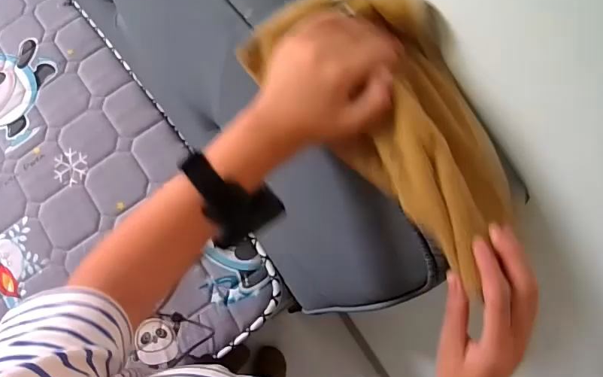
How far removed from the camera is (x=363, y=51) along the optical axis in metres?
0.356

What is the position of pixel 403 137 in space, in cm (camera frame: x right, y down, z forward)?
(7.9, -3.8, 34.7)

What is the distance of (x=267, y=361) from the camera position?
130.2cm

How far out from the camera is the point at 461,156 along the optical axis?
1.200 ft

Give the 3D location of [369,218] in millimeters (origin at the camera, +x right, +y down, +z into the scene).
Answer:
(63, 27, 425)

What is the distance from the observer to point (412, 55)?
15.62 inches

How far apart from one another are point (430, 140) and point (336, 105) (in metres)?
0.077

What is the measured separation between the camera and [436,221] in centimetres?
32.9

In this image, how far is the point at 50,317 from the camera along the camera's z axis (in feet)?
0.889

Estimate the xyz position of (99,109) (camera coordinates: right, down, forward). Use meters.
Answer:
(-0.440, -0.180, 0.946)

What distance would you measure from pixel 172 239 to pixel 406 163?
19.2 cm

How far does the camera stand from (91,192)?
894mm

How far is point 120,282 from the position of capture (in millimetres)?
338

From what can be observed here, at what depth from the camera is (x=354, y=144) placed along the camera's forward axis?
0.378 meters
